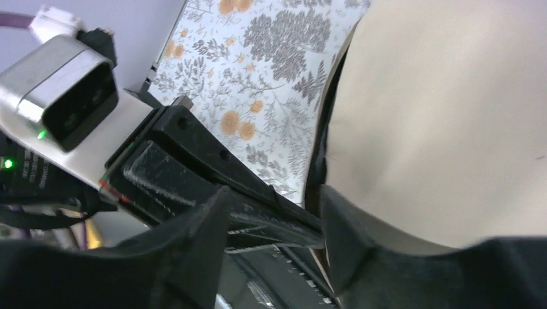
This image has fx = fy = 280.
**Question:** how far the cream fabric located at 437,149 from gripper fingers
**Answer:** 12.4 centimeters

